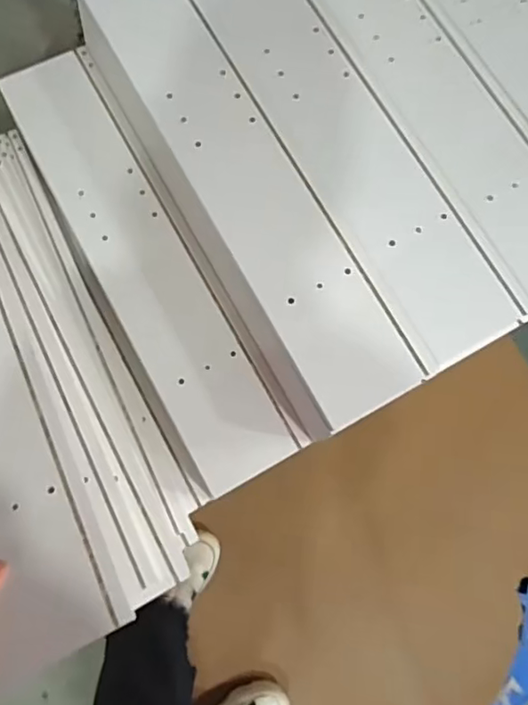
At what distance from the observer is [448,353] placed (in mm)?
544

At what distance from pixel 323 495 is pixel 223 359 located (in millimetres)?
527

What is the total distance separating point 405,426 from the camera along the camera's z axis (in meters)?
1.102

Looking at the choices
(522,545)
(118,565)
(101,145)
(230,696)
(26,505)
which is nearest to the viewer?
(26,505)

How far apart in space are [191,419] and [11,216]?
0.327 m

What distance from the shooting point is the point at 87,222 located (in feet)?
2.042

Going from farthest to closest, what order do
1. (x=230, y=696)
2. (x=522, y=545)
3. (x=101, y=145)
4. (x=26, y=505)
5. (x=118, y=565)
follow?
(x=522, y=545) > (x=230, y=696) > (x=101, y=145) > (x=118, y=565) > (x=26, y=505)

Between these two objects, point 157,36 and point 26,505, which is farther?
point 157,36

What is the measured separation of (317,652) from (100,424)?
0.681 m

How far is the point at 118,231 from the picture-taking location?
0.626 metres

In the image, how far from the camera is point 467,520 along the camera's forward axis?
44.40 inches

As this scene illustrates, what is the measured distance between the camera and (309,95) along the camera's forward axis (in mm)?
578

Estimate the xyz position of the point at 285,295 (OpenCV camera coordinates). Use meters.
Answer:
(0.020, -0.055, 0.535)

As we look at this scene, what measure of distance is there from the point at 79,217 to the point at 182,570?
40.4cm

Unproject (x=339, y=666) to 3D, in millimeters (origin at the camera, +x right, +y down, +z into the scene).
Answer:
(131, 551, 1037)

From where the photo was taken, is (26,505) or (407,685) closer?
(26,505)

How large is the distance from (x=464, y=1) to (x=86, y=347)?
58.7 cm

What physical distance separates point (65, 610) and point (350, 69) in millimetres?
586

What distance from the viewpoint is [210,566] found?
0.991 metres

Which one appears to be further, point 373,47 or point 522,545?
point 522,545

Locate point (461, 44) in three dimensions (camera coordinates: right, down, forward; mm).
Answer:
(218, -342, 614)

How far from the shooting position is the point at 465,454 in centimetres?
114.3

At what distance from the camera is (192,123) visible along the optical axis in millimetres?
556
